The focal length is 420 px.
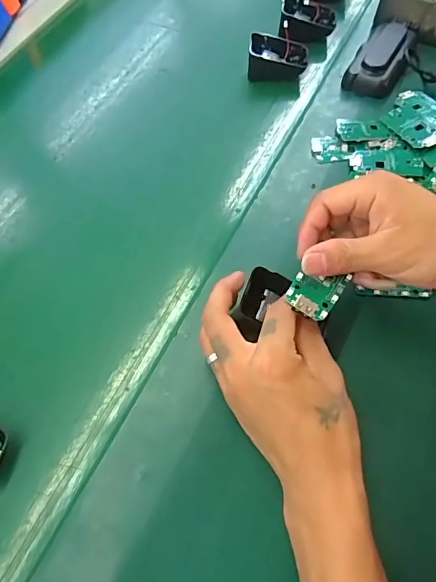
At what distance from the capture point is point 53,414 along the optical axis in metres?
0.482

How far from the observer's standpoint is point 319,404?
255mm

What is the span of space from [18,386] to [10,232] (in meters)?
0.191

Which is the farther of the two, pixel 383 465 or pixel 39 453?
pixel 39 453

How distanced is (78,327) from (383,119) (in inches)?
16.84

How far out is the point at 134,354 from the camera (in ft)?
1.132

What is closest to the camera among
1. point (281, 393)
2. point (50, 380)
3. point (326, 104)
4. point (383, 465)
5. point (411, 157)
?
point (281, 393)

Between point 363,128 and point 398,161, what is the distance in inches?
2.09

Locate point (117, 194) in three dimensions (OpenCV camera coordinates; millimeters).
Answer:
(-133, -128, 525)

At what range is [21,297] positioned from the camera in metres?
0.514

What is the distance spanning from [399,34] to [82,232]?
1.446 ft

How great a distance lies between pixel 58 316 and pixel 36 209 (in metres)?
0.142

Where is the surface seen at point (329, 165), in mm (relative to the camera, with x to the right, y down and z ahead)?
(109, -125, 411)

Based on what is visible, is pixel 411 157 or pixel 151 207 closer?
pixel 411 157

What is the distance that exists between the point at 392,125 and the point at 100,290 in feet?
1.284

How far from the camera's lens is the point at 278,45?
46.8 centimetres

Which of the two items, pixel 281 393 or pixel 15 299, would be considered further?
pixel 15 299

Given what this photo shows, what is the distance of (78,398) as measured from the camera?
49.9 cm

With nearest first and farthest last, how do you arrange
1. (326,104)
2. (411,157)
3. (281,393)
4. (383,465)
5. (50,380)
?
(281,393) → (383,465) → (411,157) → (326,104) → (50,380)

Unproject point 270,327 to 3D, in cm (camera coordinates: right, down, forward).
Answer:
(3.2, 2.1, 26.5)

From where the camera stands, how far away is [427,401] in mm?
338

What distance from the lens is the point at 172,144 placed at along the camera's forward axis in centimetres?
50.0

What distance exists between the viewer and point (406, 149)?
1.343ft
